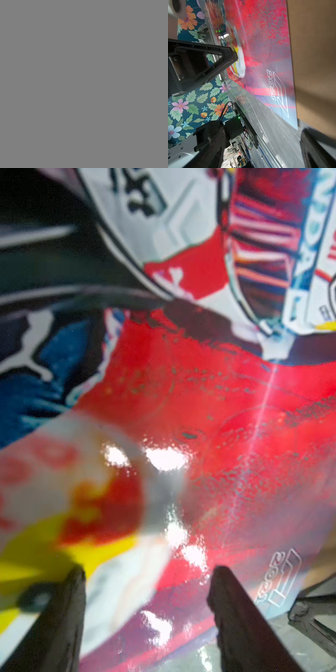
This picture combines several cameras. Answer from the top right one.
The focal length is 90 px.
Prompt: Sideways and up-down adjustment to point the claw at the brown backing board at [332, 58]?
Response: right: 0.038m, then up: 0.075m

